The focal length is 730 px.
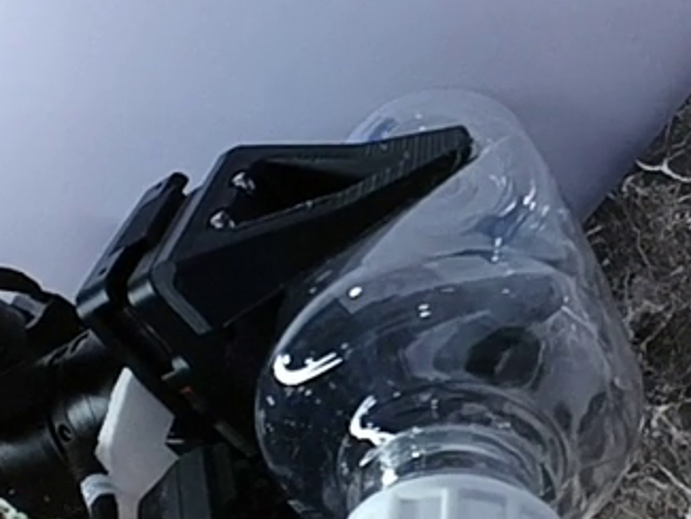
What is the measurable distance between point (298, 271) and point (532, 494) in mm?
93

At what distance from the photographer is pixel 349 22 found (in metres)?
0.60

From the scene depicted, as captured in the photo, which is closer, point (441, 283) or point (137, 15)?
point (441, 283)

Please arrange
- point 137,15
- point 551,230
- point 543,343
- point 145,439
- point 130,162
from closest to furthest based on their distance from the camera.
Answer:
point 543,343, point 551,230, point 145,439, point 137,15, point 130,162

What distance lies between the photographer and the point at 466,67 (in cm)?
62.8

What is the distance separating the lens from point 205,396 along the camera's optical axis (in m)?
0.18

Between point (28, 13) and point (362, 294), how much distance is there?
537mm

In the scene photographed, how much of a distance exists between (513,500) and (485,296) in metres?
0.04

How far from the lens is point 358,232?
0.572 feet

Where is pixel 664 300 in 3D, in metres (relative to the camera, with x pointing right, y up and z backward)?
(0.244, -0.033, -0.521)

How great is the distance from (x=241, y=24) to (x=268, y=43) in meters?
0.03

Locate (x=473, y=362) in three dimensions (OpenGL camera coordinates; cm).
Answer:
(2.0, -1.6, -11.4)

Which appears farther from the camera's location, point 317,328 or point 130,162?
point 130,162

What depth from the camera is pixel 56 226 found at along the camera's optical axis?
2.034ft

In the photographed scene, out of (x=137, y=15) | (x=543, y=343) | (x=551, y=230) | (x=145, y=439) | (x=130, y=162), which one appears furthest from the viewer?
(x=130, y=162)

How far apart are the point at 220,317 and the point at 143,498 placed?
46mm

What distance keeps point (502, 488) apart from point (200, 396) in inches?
4.40

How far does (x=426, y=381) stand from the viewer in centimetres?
11.2

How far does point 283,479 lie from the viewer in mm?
135

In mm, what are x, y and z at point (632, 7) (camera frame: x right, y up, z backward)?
(270, 242, -629)

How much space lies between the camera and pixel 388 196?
0.571ft

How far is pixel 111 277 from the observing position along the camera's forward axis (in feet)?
0.58

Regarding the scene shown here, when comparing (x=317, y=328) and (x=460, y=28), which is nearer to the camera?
(x=317, y=328)
